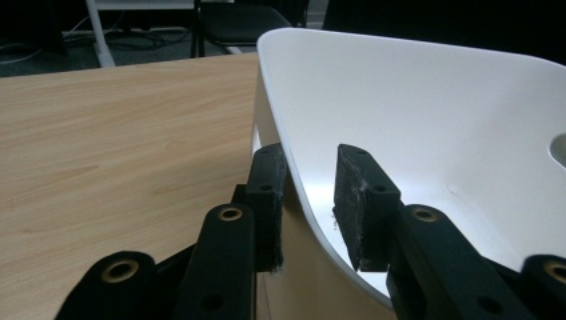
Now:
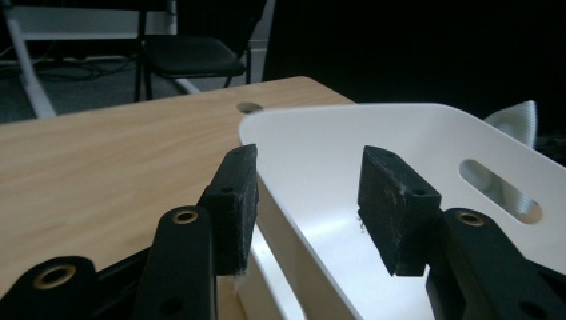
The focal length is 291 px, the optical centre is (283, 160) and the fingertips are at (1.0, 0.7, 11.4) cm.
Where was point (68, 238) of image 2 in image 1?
[98, 181]
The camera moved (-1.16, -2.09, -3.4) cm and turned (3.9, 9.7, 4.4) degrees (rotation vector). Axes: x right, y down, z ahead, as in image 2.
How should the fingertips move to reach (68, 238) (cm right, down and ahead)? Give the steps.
Match in image 1: (98, 181)
Lens distortion: small
With the camera's turn undone = (98, 181) rotated by (-3.9, -9.7, -4.4) degrees = (21, 224)
Parallax in x = 21 - 68 = -47 px
Pixels from centre = 21 - 283 = -262 px
Depth = (focal length · move right - pixels from centre · move ahead) / parallax = (291 · (-1.16) - (-262) · (-3.4)) / (-47) = (-337.56 - 890.8) / (-47) = -1228.36 / (-47) = 26.1 cm
Right of the camera ≈ -19.4 cm
Down from the camera ≈ 7.1 cm
From the fingertips = (right, down, depth) - fingertips = (-19.4, 7.1, 26.1) - (1.0, 0.7, 11.4) = (-20.4, 6.4, 14.7) cm
Between the fingers? no
